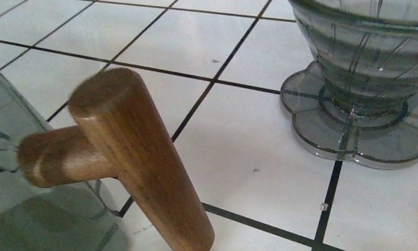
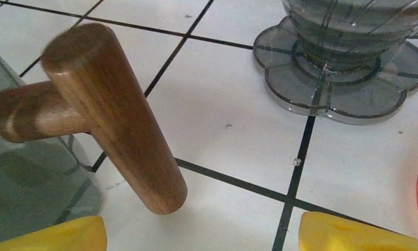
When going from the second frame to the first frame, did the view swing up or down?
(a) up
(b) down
a
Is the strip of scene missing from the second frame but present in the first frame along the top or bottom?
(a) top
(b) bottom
a
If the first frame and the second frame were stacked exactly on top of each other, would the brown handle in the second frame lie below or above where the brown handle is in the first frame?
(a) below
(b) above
b
